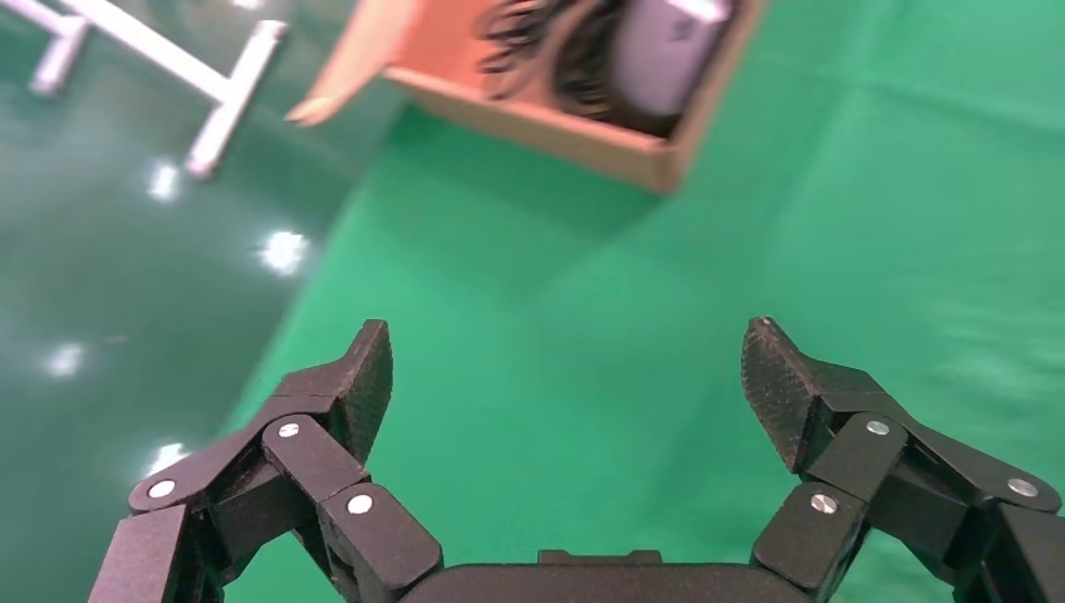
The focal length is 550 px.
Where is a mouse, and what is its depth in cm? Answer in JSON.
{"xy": [671, 30], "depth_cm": 26.4}
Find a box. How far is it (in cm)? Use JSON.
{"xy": [408, 40], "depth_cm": 36.1}
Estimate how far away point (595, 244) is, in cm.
30.8
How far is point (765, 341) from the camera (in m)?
0.140
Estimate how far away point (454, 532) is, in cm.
30.5
